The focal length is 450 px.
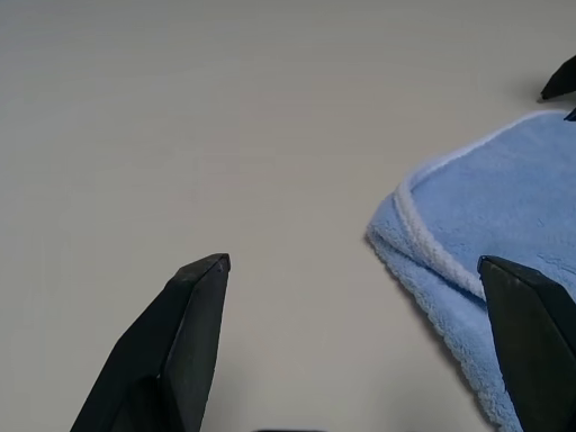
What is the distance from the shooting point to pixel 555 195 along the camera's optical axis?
25.3 centimetres

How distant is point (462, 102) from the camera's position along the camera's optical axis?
0.36m

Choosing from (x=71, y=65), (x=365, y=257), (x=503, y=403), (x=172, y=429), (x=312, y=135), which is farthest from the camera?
(x=71, y=65)

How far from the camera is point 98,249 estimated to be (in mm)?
236

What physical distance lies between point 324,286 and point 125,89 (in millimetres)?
290

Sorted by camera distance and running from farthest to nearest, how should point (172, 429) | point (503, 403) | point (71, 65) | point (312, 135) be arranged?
point (71, 65) > point (312, 135) > point (503, 403) > point (172, 429)

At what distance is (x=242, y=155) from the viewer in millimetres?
307

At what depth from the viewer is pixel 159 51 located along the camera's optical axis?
1.579ft

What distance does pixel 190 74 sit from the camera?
42.5 centimetres

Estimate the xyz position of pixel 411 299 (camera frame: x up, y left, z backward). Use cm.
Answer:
(-3.9, -5.7, -20.2)

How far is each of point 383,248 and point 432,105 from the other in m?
0.18

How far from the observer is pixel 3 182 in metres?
0.29

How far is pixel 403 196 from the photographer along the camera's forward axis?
230 mm

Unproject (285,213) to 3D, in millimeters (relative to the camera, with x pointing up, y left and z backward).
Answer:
(1, 1, -256)

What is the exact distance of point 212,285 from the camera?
0.11 meters

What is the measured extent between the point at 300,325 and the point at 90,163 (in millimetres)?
195

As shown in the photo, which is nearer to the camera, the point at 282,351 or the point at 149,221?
the point at 282,351

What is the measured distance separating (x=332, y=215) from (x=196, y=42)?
0.34 meters

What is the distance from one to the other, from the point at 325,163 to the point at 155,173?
11.0 cm

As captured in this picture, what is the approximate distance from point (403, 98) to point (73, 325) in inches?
11.58

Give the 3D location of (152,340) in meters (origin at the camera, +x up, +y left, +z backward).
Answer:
(-0.023, 0.025, -0.081)

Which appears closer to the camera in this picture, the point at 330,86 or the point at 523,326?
the point at 523,326
